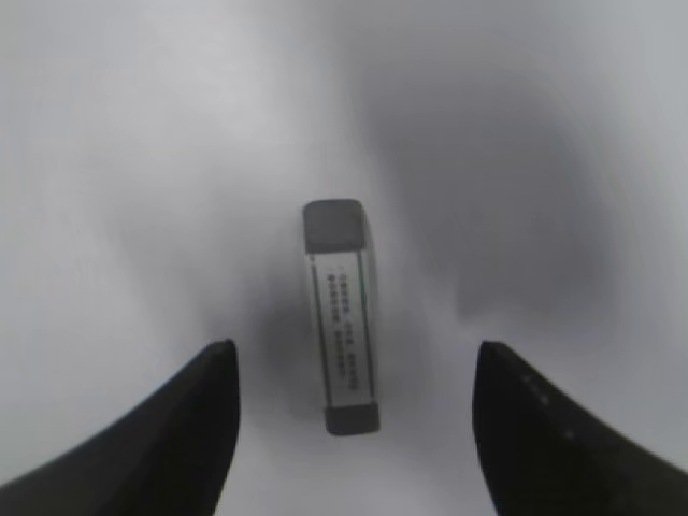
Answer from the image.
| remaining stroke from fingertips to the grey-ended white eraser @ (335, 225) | 3 centimetres |
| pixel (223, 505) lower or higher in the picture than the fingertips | Lower |
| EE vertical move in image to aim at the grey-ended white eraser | Up |
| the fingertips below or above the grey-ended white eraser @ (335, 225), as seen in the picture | Below |
